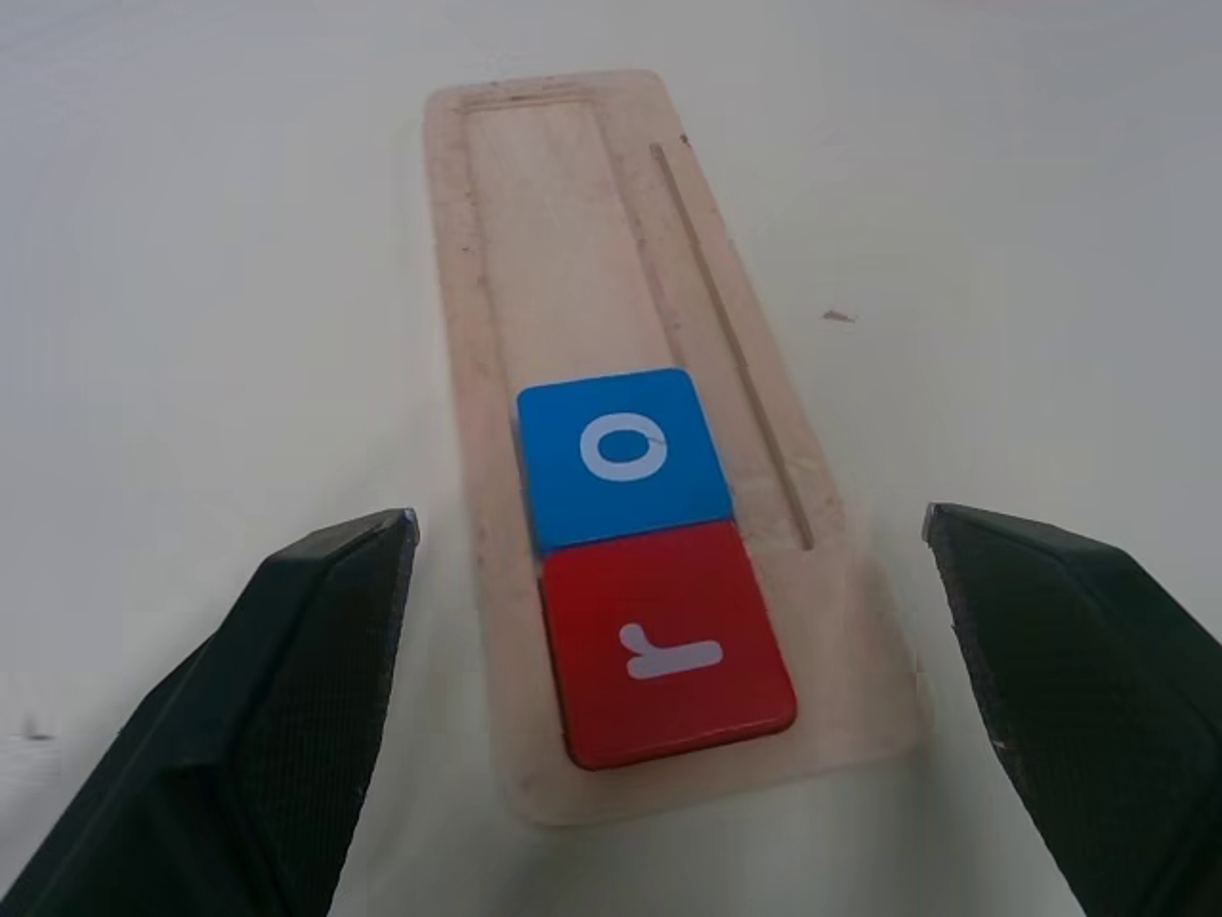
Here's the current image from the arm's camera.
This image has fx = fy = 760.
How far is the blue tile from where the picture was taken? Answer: About 12.9 cm
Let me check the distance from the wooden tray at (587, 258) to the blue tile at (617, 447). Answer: About 5.6 cm
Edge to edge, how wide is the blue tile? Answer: About 3.2 cm
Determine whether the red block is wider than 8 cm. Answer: No
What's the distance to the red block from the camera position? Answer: About 10.8 cm
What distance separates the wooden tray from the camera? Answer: About 16.5 cm
